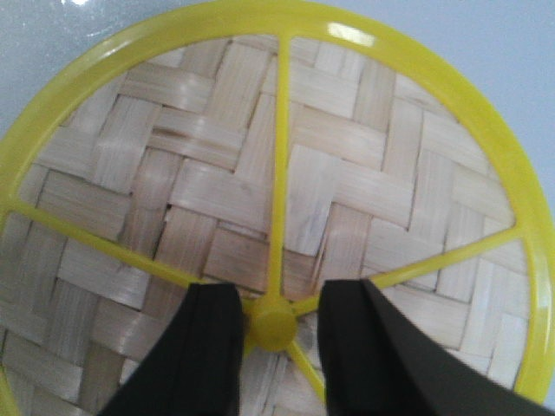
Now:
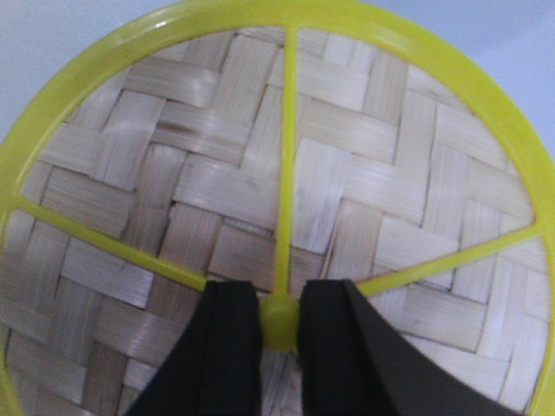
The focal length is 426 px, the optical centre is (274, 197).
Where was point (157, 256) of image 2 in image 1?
moved
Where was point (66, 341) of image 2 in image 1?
moved
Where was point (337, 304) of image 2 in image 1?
on the gripper
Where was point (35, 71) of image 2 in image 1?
out of view
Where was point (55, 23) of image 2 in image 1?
out of view
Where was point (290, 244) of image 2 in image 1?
moved
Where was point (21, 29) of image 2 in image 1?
out of view
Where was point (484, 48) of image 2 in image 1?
out of view
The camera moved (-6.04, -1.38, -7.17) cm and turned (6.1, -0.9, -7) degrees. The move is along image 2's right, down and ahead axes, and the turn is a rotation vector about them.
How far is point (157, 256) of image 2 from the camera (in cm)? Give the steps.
Match in image 1: it moved, so can't triangulate
Depth ≈ 13.4 cm
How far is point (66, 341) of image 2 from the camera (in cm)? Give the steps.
Match in image 1: it moved, so can't triangulate
Depth ≈ 13.1 cm
